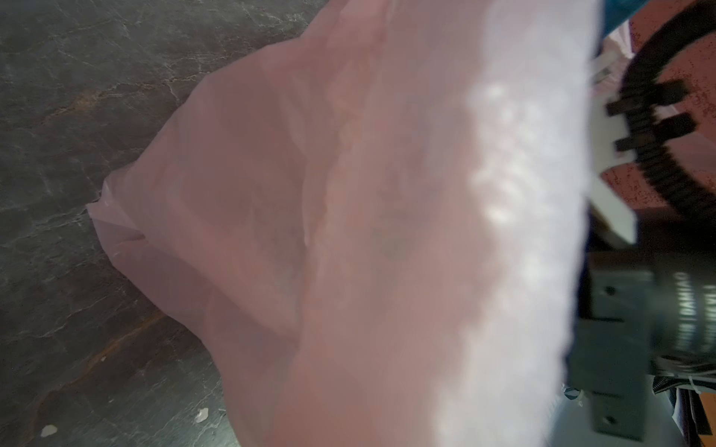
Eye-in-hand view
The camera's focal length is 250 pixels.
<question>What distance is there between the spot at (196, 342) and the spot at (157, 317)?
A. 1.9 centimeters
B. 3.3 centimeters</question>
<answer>B</answer>
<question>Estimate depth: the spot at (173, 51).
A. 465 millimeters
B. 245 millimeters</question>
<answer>B</answer>
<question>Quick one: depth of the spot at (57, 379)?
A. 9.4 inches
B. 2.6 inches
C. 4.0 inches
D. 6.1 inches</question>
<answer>D</answer>
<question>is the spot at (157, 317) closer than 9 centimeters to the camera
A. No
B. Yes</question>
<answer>A</answer>
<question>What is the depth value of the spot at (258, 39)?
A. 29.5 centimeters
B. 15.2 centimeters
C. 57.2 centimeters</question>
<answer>A</answer>
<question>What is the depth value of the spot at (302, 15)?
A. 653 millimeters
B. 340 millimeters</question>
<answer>B</answer>
